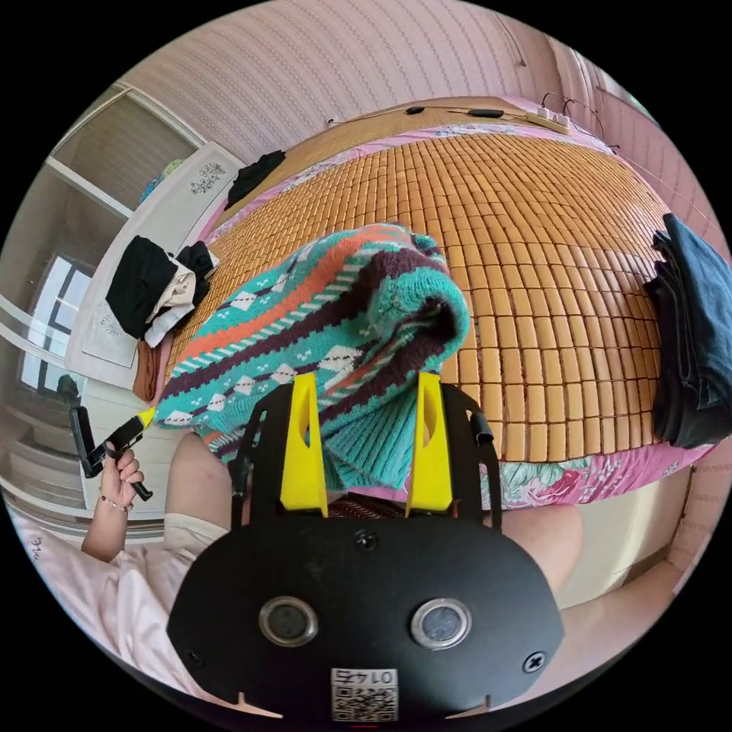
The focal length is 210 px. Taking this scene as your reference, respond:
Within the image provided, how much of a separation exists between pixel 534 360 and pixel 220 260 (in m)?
0.893

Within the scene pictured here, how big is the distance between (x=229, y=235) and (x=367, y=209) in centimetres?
68.2

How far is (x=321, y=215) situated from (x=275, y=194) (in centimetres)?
46.0

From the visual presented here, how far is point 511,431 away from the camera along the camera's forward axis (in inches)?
6.81

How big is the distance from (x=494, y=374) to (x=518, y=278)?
0.126 metres

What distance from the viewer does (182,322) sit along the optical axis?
0.565m

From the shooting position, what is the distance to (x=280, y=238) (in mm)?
443

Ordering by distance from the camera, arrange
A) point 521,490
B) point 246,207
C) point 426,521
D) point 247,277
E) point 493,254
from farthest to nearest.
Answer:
point 246,207, point 247,277, point 493,254, point 521,490, point 426,521

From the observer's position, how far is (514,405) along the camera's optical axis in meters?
0.178

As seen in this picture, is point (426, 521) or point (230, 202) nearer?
point (426, 521)

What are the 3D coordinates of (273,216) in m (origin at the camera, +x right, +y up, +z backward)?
(-0.297, 0.488, -0.517)

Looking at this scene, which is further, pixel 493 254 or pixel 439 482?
pixel 493 254

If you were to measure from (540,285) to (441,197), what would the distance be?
23.3cm

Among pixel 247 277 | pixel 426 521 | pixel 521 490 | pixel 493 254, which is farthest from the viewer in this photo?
pixel 247 277

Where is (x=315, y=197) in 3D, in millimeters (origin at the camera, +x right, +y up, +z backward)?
(-143, 468, -445)

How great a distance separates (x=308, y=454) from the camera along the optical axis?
0.241 feet

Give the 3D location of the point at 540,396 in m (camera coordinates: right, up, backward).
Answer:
(0.168, -0.022, -0.168)

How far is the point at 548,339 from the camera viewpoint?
0.175m

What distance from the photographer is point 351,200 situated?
0.375m

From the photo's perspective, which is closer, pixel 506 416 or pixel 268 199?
pixel 506 416

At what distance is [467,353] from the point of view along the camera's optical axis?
0.209m

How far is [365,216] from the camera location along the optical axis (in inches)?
13.46

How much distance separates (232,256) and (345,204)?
1.367 ft
